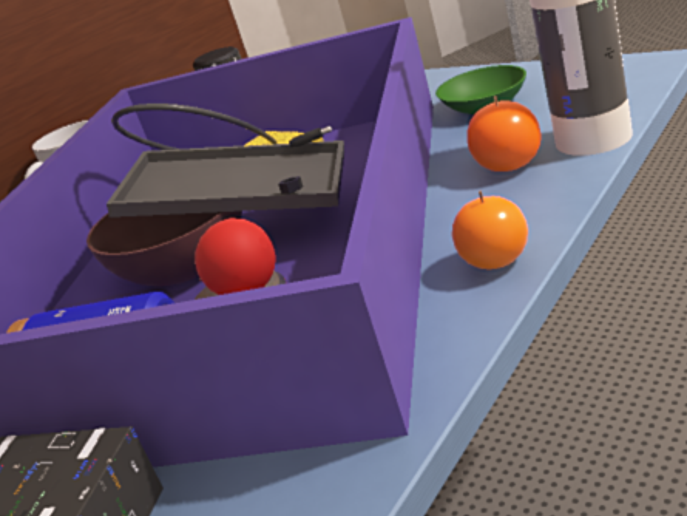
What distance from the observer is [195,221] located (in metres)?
0.875

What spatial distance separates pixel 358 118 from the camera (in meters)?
1.048

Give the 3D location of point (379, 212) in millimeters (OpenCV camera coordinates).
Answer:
(25, -32, 571)

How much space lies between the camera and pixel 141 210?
760mm

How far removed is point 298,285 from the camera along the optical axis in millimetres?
494

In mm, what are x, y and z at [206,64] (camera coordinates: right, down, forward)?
(-184, -260, 1077)

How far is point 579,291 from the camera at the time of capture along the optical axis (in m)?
1.808

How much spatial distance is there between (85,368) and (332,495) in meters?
0.181

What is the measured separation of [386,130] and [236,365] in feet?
0.838

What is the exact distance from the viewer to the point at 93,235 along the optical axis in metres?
0.812

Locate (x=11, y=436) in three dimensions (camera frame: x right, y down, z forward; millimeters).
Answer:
(-225, 120, 557)

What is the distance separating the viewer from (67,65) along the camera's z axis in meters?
1.103

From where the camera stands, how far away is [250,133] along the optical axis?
3.539ft

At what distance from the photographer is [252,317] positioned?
0.500m

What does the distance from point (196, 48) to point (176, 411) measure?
2.848 ft
